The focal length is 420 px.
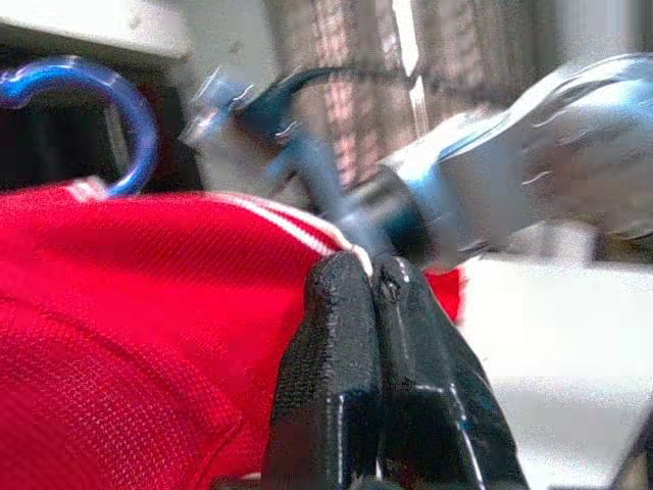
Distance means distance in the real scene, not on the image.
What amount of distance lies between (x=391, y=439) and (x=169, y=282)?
6.6 cm

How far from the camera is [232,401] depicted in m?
0.10

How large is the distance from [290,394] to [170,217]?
0.196ft

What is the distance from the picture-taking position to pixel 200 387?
0.09 metres

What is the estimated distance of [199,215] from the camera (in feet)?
0.34

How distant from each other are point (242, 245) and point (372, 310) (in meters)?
0.04

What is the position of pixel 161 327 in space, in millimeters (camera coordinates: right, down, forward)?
(-39, 18, 95)

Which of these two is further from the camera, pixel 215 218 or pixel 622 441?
pixel 622 441

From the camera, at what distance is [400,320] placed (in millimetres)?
70

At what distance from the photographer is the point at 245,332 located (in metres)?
0.10

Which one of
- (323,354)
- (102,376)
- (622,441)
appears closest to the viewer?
(323,354)

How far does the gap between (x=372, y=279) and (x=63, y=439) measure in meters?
0.07

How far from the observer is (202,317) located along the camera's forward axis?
0.10 meters

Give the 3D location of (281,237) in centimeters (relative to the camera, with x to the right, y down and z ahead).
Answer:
(-1.2, -0.2, 10.0)

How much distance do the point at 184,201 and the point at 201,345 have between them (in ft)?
0.12

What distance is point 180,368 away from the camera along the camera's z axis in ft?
0.29

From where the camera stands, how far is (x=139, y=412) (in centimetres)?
8.2

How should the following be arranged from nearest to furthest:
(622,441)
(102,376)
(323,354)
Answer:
(323,354), (102,376), (622,441)

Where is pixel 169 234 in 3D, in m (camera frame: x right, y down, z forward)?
(-0.039, -0.003, 0.100)

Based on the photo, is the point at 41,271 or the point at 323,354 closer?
the point at 323,354

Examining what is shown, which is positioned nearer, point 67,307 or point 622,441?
point 67,307

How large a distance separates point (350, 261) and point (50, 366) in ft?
0.20

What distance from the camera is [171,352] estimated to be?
91 millimetres
